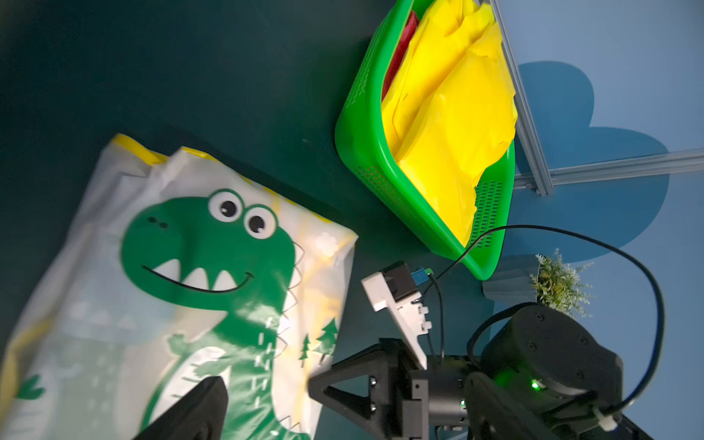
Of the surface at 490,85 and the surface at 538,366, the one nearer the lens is the surface at 538,366.
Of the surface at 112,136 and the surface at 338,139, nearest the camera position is the surface at 112,136.
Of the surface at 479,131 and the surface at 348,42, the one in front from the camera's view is the surface at 348,42.
